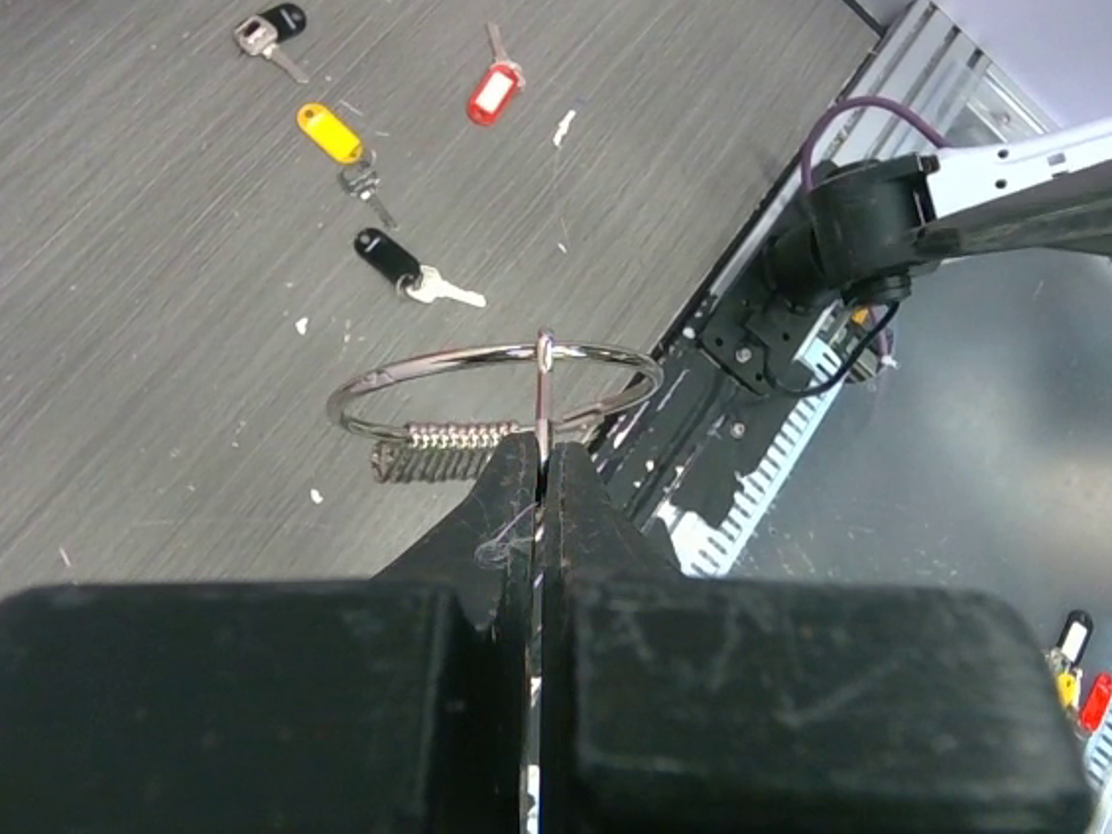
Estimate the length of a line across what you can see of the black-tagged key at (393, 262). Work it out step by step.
Actual size ≈ 4.9 cm
Edges: (358, 233), (416, 281)
Size in pixels = √((416 - 358)² + (281 - 233)²) = 75 px
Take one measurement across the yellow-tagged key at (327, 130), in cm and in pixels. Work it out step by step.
Actual size ≈ 5.0 cm
Edges: (303, 106), (357, 160)
Size in pixels = √((357 - 303)² + (160 - 106)²) = 76 px
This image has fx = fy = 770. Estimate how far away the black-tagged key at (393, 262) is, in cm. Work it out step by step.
Depth = focal length × actual size / size in pixels = 770 × 4.9 / 75 = 50.3 cm
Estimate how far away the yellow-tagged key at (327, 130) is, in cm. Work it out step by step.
Depth = focal length × actual size / size in pixels = 770 × 5.0 / 76 = 50.7 cm
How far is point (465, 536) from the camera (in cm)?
9.3
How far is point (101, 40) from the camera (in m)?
0.48
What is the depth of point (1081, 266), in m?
0.69
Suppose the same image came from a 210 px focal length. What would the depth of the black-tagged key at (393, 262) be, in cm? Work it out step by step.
Depth = focal length × actual size / size in pixels = 210 × 4.9 / 75 = 13.7 cm
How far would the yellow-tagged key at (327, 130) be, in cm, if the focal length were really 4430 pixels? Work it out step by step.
Depth = focal length × actual size / size in pixels = 4430 × 5.0 / 76 = 291.4 cm
